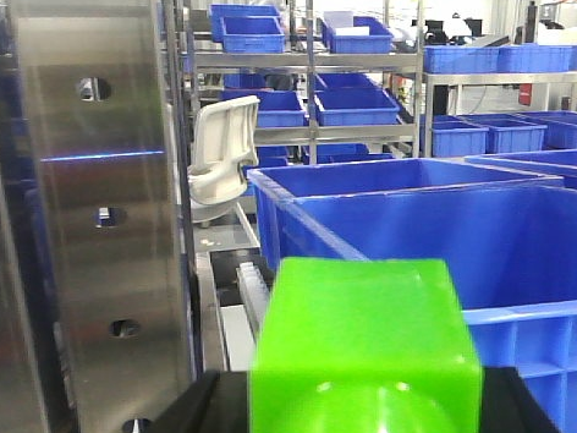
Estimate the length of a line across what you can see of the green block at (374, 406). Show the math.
Real size ≈ 3.3 cm
Edges: (249, 406), (479, 406)
Apparent size = 479 - 249 = 230 px
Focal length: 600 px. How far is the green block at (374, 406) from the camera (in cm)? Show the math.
Depth = focal length · real size / apparent size = 600 · 3.3 / 230 = 8.6 cm
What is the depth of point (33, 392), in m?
0.246
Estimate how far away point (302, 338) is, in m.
0.092
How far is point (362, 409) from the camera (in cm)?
8.3
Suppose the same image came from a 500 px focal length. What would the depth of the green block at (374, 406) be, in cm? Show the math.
Depth = focal length · real size / apparent size = 500 · 3.3 / 230 = 7.2 cm
